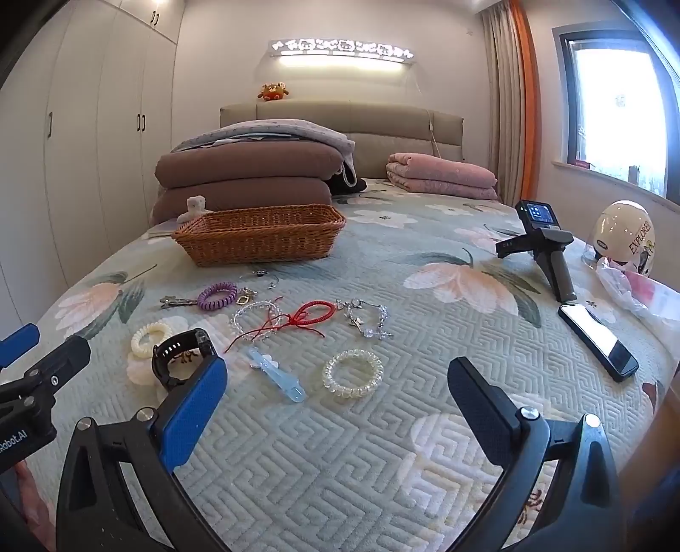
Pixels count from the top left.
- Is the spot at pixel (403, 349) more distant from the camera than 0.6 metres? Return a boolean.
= False
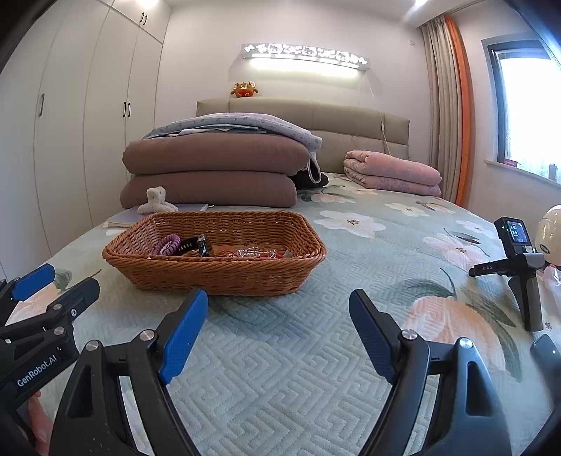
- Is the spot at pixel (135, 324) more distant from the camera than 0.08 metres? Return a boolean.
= True
